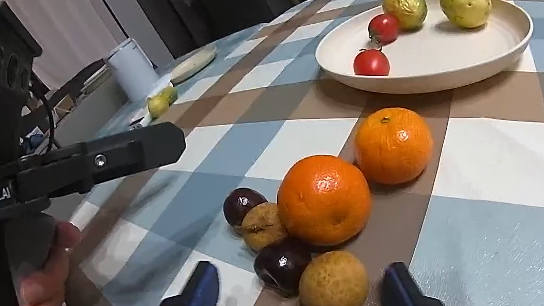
the small orange fruit at <323, 198>_width (inches): 1.6
estimated depth of the small orange fruit at <323, 198> (inches): 5.1
distance the plate at <441, 56> to the brown fruit at <335, 280> (inches): 8.5
